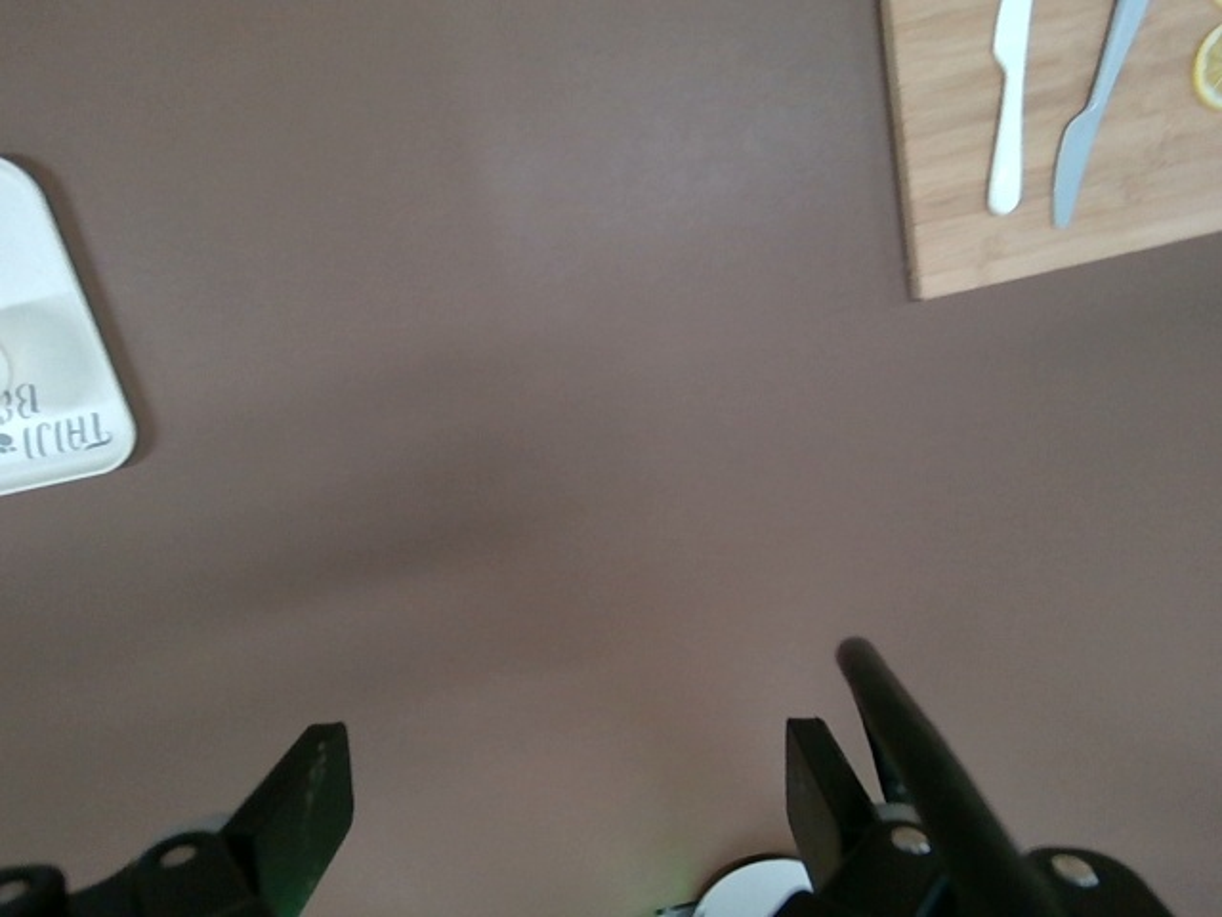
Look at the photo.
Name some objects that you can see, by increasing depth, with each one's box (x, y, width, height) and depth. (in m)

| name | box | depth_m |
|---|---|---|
| white knife | [1052, 0, 97, 227] | 0.519 |
| white knife | [987, 0, 46, 216] | 0.526 |
| wooden cutting board | [884, 0, 338, 298] | 0.533 |

